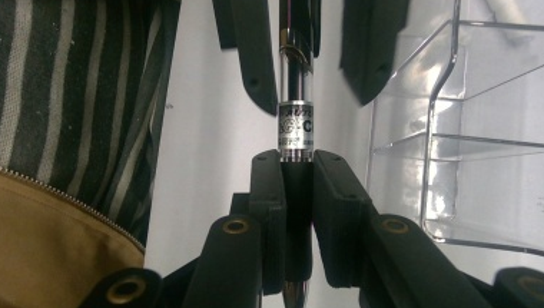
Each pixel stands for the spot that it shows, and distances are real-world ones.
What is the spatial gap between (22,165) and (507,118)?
0.320 m

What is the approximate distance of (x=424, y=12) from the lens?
22.2 cm

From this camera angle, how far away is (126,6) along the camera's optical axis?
0.831ft

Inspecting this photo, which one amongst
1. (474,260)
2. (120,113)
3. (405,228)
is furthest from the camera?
(120,113)

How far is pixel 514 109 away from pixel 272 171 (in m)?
0.214

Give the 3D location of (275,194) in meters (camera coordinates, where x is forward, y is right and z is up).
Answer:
(0.072, 0.001, -0.009)

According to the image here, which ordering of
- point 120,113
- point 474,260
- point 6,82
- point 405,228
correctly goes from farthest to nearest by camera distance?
point 120,113 > point 474,260 > point 6,82 > point 405,228

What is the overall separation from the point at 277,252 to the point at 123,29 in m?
0.247

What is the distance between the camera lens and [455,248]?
8.23 inches

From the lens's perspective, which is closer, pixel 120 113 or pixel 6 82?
pixel 6 82

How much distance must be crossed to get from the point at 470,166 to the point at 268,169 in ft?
0.611

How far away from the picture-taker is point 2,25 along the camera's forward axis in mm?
177

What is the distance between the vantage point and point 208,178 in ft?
0.712

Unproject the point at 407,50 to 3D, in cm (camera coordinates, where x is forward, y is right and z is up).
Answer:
(22.1, 9.5, 7.2)

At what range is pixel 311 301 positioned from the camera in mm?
209

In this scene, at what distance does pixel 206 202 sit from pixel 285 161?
0.139m

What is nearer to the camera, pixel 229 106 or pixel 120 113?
pixel 229 106

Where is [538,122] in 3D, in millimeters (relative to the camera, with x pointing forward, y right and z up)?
(215, 180, 21)

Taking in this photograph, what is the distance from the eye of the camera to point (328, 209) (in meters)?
0.075

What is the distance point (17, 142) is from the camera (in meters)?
0.186

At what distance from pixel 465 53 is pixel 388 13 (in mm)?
180

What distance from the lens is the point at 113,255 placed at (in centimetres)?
24.6
